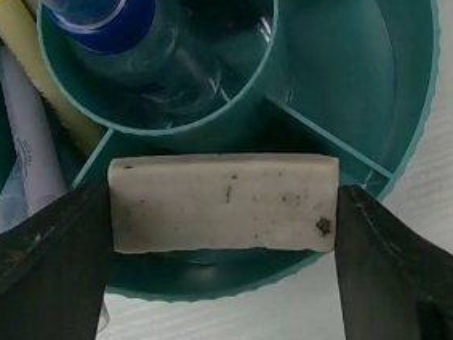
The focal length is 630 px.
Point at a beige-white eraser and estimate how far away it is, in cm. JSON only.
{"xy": [192, 201], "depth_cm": 14.1}
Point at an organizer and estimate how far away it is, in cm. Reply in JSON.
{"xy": [341, 82], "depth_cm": 24.4}
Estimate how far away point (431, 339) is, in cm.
7.1
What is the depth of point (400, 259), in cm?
9.5
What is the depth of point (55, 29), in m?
0.161
